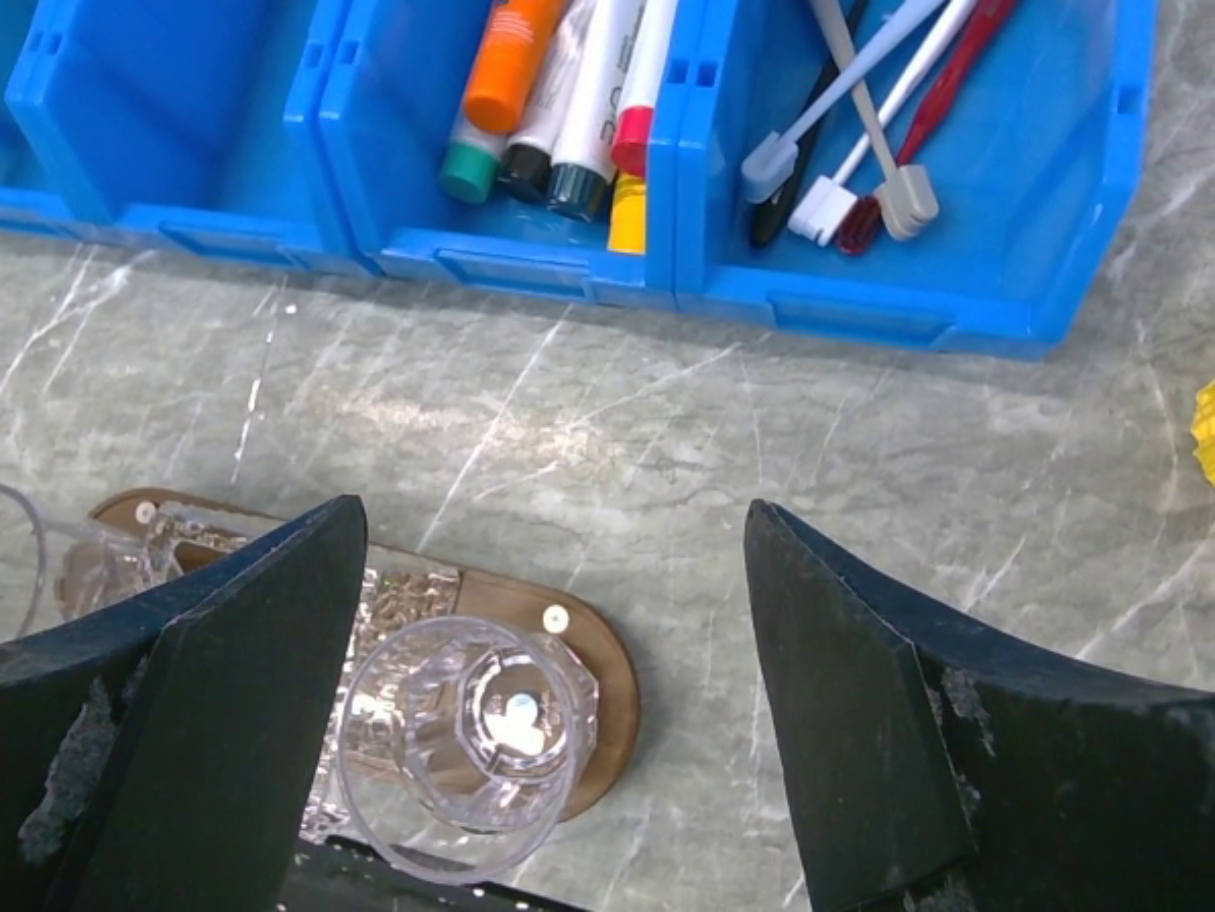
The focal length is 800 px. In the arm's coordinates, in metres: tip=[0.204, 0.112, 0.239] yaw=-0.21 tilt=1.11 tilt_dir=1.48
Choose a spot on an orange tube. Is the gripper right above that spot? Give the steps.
Orange tube: at (497, 68)
Going straight down, the gripper lands at: (690, 567)
Offset right in the image ~ -0.078 m
Offset up in the image ~ 0.233 m
Image right, in the arm's axes = (cos(yaw), sin(yaw)) = (cos(-0.21), sin(-0.21)) = (0.978, -0.208)
Image up, in the arm's axes = (-sin(yaw), cos(yaw)) = (0.208, 0.978)
Move = offset right * image right + offset up * image up = -0.078 * (0.978, -0.208) + 0.233 * (0.208, 0.978) = (-0.028, 0.244) m
New position = tip + move = (0.204, 0.112) + (-0.028, 0.244) = (0.176, 0.356) m
Distance to move = sqrt((-0.028)**2 + 0.244**2) = 0.246 m
Lined up (within 0.02 m)? 0.246 >= 0.02, so no
